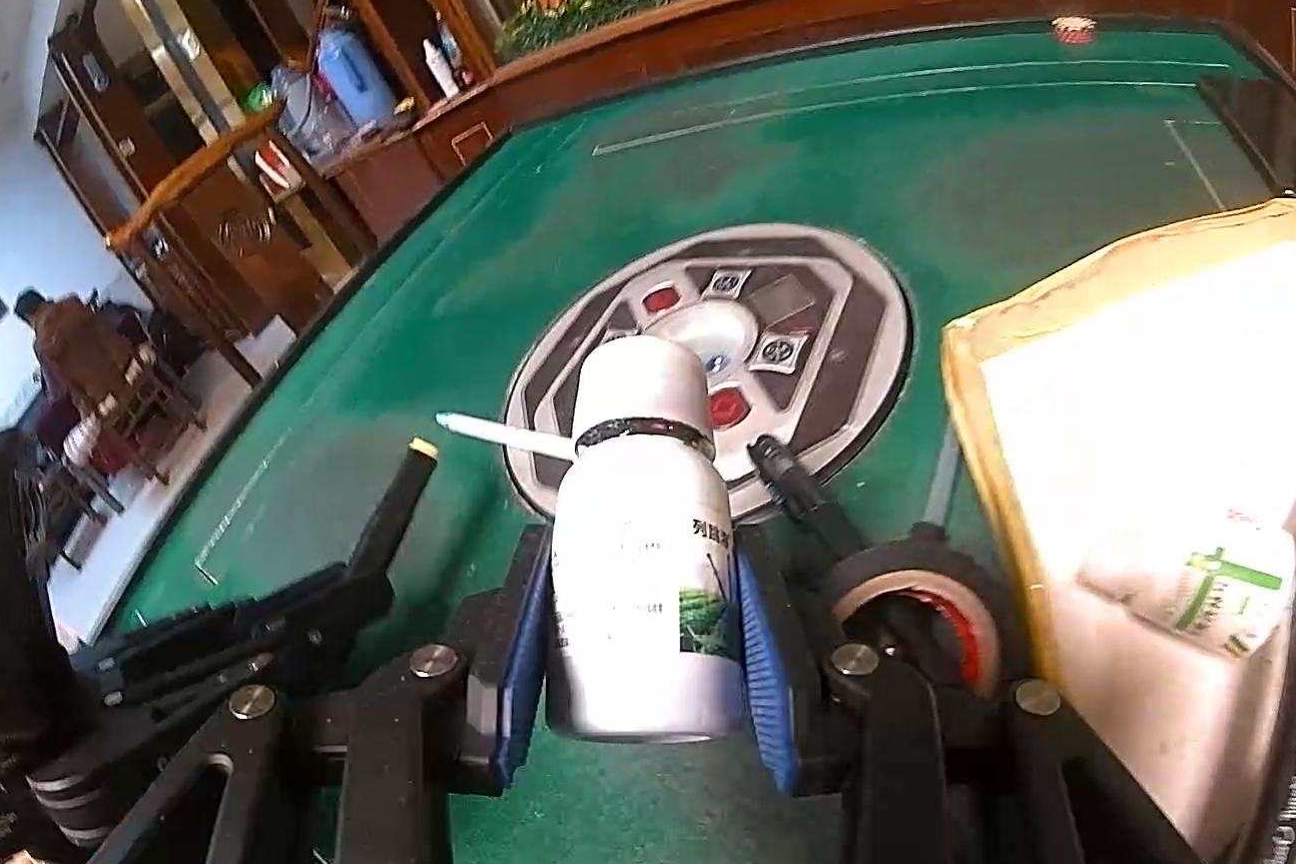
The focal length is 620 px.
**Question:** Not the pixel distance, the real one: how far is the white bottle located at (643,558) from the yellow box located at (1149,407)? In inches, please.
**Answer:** 6.5 inches

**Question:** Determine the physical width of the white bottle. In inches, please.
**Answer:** 1.3 inches

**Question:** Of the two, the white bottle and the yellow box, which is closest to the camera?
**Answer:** the white bottle

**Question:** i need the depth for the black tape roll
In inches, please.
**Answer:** 5.0 inches

